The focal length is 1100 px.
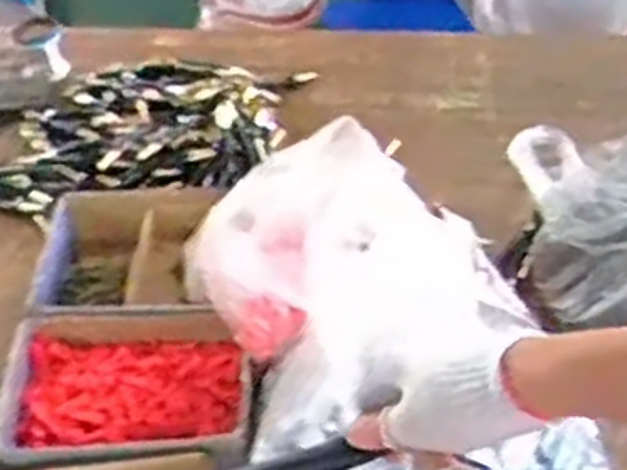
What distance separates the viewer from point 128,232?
124.2 cm

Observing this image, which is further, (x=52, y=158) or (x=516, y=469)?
(x=52, y=158)

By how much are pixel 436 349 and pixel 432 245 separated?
104 millimetres

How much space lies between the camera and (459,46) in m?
1.456

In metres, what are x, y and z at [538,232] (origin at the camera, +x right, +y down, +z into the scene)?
(0.241, -0.003, 1.163)

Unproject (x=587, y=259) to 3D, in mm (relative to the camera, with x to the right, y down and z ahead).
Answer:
(279, 25, 1103)

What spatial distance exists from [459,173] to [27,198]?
1.712 feet

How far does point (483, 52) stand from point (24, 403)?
2.440 ft

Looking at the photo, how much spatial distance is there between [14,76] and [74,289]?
44.6cm

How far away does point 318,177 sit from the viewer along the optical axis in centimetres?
100.4

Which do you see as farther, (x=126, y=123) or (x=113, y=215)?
(x=126, y=123)

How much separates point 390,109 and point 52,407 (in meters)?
0.585

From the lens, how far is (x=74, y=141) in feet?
4.538

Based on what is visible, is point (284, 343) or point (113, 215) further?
point (113, 215)

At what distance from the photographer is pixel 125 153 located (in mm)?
1352

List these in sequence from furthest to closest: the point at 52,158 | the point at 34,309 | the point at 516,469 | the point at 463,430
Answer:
the point at 52,158 → the point at 34,309 → the point at 516,469 → the point at 463,430

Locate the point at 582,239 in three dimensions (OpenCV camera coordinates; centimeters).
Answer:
(27.7, 0.4, 111.7)

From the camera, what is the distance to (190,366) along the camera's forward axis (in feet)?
3.608

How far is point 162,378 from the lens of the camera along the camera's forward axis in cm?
110.0

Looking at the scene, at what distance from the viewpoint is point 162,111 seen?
1.392 meters

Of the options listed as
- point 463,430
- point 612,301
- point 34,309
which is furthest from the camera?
point 34,309

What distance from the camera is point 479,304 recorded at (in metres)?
1.046

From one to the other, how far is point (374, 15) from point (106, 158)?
2.593 ft
